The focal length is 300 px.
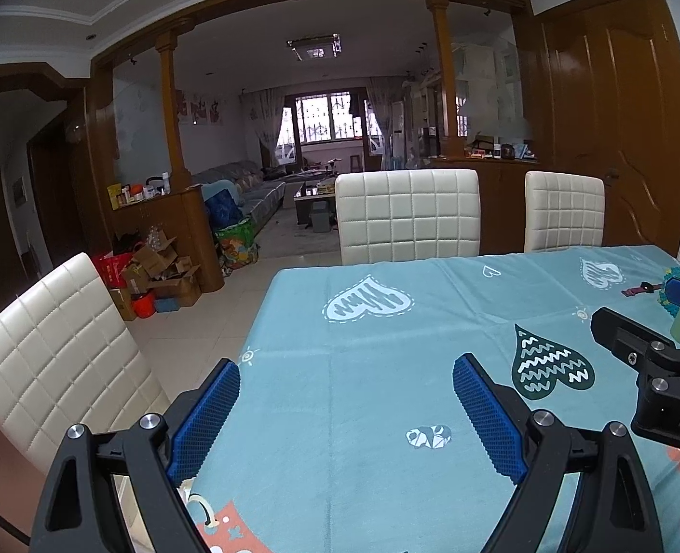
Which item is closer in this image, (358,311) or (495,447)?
(495,447)

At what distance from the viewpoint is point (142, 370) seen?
54.8 centimetres

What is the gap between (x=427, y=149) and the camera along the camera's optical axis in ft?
14.224

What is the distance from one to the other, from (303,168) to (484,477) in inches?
210.98

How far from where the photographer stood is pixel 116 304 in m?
1.933

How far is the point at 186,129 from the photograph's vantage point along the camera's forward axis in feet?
10.681

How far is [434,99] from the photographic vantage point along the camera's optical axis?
3.695 m

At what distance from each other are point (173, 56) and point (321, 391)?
3.919m

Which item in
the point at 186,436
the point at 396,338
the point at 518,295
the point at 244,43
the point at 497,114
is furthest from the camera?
the point at 244,43

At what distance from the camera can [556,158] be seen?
5.285 ft

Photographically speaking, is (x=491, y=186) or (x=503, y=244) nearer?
(x=491, y=186)

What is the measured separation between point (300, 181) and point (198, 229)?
9.391 feet

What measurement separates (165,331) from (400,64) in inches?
205.09

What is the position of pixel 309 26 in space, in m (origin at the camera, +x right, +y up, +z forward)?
(-0.378, 2.913, 2.537)

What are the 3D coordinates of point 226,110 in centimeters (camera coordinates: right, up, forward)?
(-199.8, 290.3, 435.0)

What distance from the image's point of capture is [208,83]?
3487 mm

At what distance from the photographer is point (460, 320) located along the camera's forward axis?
468mm

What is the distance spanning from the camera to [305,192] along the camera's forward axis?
3.601 meters

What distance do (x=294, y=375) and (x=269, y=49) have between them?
13.913 feet

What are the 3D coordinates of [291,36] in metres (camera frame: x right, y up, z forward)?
(-0.627, 2.976, 2.752)

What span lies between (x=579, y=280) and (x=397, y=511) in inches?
24.67

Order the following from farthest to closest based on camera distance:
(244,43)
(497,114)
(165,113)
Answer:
(244,43), (497,114), (165,113)

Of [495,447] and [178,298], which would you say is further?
[178,298]
